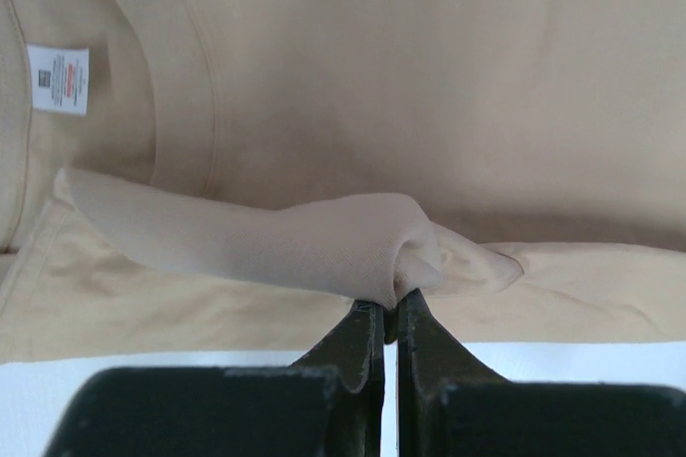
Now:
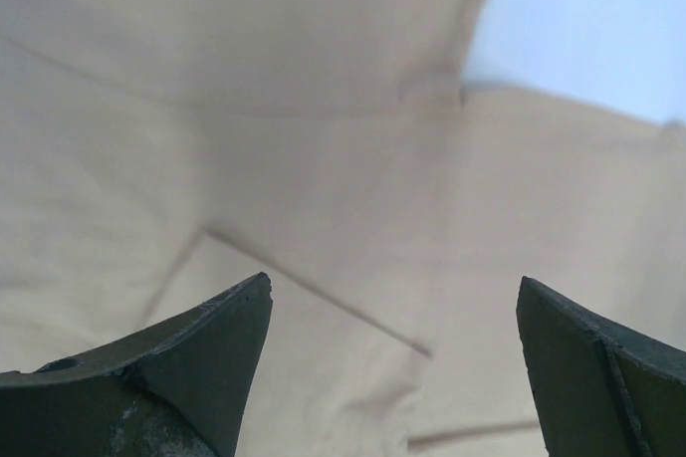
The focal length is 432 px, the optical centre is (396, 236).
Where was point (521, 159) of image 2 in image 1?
[574, 176]
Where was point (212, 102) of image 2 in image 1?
[243, 141]
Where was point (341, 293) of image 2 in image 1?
hidden
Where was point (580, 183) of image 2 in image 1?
[640, 196]
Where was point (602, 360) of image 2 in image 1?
on the gripper
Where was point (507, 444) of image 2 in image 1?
hidden
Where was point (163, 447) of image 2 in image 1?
on the gripper
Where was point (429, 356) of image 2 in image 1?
hidden
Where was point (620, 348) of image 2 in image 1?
on the gripper
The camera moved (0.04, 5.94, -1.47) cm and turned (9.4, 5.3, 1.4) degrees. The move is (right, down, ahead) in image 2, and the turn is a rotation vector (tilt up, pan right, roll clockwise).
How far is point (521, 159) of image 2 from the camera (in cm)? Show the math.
In image 1: (574, 176)
Lens distortion: small
Corrected for the turn = (574, 176) rotated by (-9.4, -5.3, -1.4) degrees = (527, 244)
Parallax in y = 244 − 159 = 85 px
Pixels from centre = 244 − 236 = 8 px
Depth = (focal length × move down − pixels from centre × move ahead) / parallax = (432 × 5.94 − 8 × (-1.47)) / 85 = (2566.08 − (-11.76)) / 85 = 2577.84 / 85 = 30.3 cm
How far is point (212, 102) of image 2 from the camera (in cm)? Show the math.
In image 1: (243, 141)
Lens distortion: small
Corrected for the turn = (243, 141) rotated by (-9.4, -5.3, -1.4) degrees = (199, 215)
Parallax in y = 215 − 102 = 113 px
Pixels from centre = 215 − 236 = -21 px
Depth = (focal length × move down − pixels from centre × move ahead) / parallax = (432 × 5.94 − (-21) × (-1.47)) / 113 = (2566.08 − 30.87) / 113 = 2535.21 / 113 = 22.4 cm
